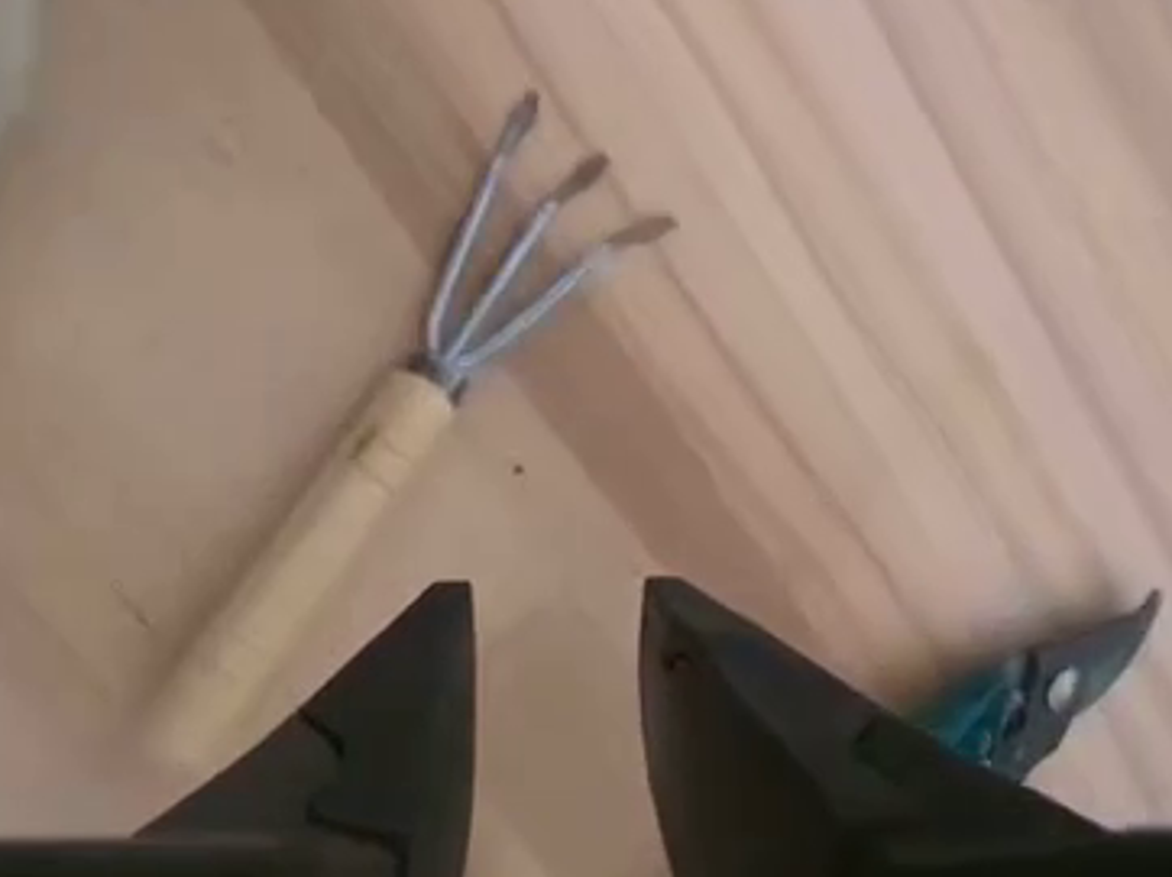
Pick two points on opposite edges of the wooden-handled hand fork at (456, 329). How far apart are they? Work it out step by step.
True span ≈ 14.9 cm
Edges: (186, 650), (603, 155)
Apparent span = sqrt((603 - 186)^2 + (650 - 155)^2) = 647 px
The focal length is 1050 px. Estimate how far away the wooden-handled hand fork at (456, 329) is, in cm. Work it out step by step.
Distance from the camera = focal length * true span / apparent span = 1050 * 14.9 / 647 = 24.2 cm
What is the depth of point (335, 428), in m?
0.232
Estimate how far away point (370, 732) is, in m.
0.070
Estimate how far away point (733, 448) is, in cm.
26.6
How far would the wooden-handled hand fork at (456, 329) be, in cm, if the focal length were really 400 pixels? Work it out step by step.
Distance from the camera = focal length * true span / apparent span = 400 * 14.9 / 647 = 9.2 cm
